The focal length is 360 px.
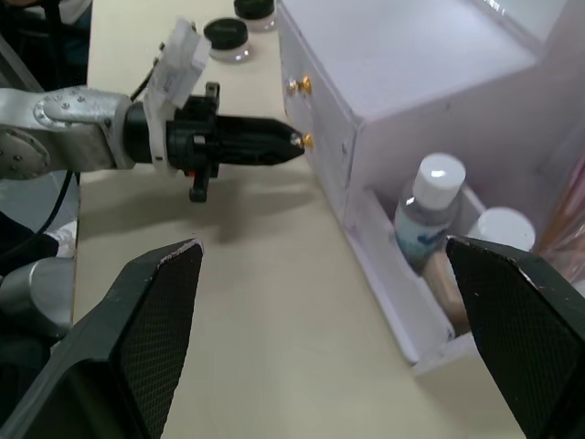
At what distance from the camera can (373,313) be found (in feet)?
0.851

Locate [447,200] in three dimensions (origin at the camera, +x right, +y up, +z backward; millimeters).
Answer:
(78, 8, -184)

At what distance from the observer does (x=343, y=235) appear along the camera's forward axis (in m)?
0.296

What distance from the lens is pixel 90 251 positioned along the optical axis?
29.6cm

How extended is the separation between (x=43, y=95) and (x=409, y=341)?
32.3 cm

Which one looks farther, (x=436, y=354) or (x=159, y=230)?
(x=159, y=230)

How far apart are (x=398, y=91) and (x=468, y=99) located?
4.1 cm

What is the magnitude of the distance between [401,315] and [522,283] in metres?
0.173

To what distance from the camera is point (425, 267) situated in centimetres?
21.4

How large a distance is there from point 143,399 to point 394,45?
238mm

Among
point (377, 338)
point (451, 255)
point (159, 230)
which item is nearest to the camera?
point (451, 255)

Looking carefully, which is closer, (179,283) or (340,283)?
(179,283)

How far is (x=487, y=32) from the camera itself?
9.14 inches

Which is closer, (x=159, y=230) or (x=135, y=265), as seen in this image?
(x=135, y=265)

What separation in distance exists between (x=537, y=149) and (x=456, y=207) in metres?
0.137

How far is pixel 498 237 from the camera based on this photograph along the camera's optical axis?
15.7 centimetres

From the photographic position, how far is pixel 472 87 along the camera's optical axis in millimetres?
199

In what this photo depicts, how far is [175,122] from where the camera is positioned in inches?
10.43

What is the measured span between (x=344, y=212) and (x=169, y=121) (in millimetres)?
147

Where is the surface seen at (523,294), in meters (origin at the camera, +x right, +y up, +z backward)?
(0.045, -0.015, -0.070)

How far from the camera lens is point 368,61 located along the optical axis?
22.2 cm

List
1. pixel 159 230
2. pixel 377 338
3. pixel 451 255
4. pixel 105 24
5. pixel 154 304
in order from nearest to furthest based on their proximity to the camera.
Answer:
pixel 154 304 < pixel 451 255 < pixel 377 338 < pixel 159 230 < pixel 105 24

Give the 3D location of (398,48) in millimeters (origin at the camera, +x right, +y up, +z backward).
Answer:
(66, 108, -229)
